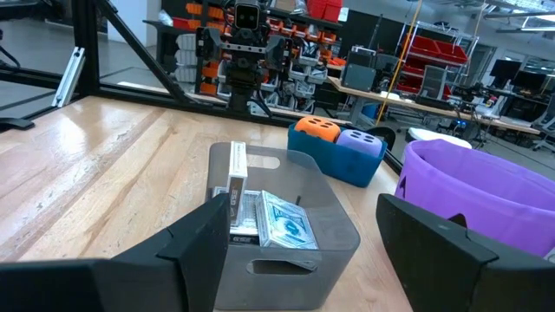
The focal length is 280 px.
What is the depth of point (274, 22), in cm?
221.5
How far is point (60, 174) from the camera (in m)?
0.373
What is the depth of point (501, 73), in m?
4.228
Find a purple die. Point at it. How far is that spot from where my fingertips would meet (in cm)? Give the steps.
Where the fingertips would meet: pixel (306, 204), depth ≈ 10.9 cm
Purple die: pixel (355, 139), depth ≈ 50.4 cm
Ahead = object depth − fingertip depth = 50.4 − 10.9 = 39.5 cm
Right of the fingertips ≈ 12.8 cm
Down from the fingertips ≈ -4.9 cm
Distance = √(ahead² + right² + down²) = √(39.5² + 12.8² + (-4.9)²) = 41.8 cm
